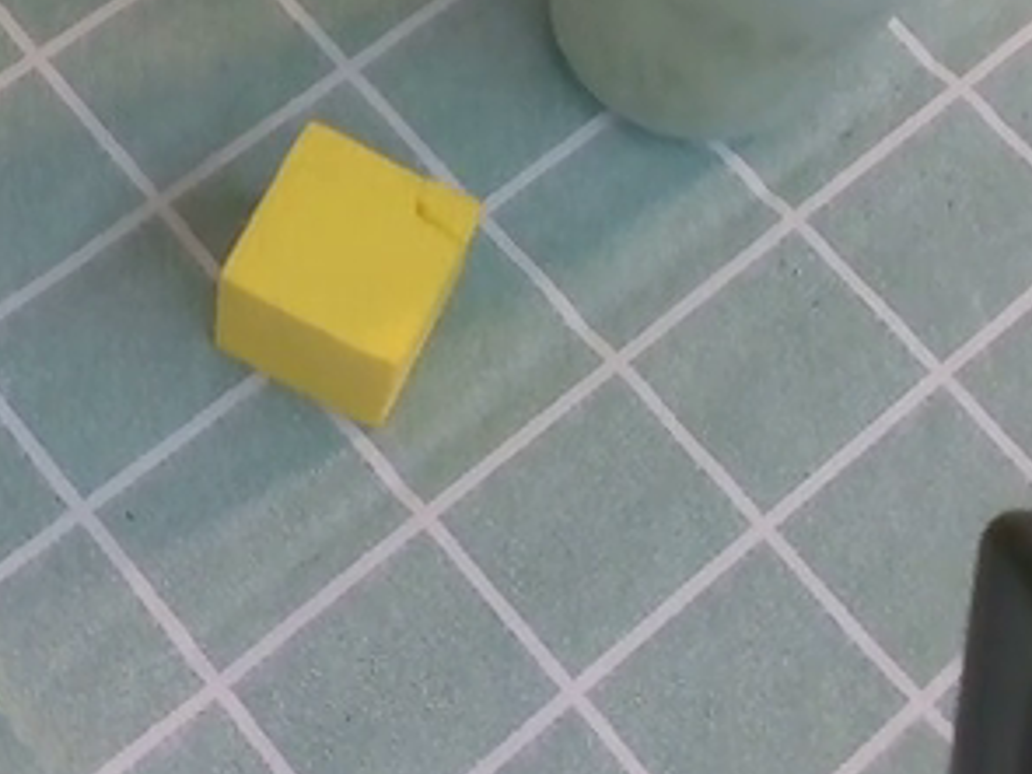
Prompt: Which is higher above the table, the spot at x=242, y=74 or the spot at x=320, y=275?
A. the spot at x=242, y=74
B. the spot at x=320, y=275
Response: B

